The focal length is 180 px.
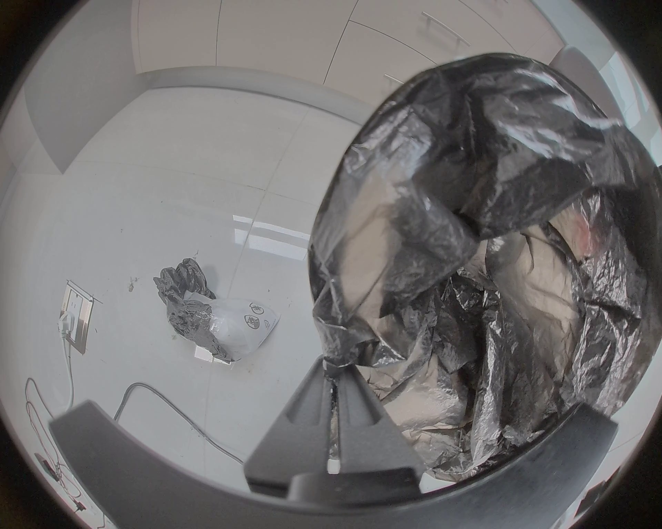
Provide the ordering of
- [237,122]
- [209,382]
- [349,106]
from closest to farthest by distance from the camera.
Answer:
[209,382] → [237,122] → [349,106]

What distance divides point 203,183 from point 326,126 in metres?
0.428

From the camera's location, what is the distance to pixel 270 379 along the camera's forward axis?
0.810 ft

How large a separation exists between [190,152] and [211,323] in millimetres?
422

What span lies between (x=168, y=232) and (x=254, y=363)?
285 millimetres

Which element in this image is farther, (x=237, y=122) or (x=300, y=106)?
(x=300, y=106)

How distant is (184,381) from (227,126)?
60.6 centimetres

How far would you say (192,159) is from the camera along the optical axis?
318 mm

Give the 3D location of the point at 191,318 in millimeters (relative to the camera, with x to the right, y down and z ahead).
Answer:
(-163, 64, 172)

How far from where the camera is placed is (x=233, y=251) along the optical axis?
0.963ft

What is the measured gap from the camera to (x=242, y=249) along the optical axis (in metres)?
0.300

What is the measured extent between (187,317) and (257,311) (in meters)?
0.095

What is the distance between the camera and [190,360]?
214 millimetres

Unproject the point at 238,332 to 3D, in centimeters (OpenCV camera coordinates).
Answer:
(-11.2, 8.3, 19.5)

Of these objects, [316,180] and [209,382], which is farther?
[316,180]

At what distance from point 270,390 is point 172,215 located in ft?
1.199

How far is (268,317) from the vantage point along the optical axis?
0.254 m

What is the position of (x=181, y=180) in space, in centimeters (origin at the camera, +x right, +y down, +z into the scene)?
(-32.6, -18.4, 29.6)

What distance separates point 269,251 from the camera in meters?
0.316

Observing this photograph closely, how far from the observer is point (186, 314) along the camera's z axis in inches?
6.71

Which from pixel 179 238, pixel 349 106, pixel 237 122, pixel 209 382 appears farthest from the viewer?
pixel 349 106

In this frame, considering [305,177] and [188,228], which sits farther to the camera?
[305,177]

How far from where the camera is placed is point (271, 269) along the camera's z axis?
0.306 metres
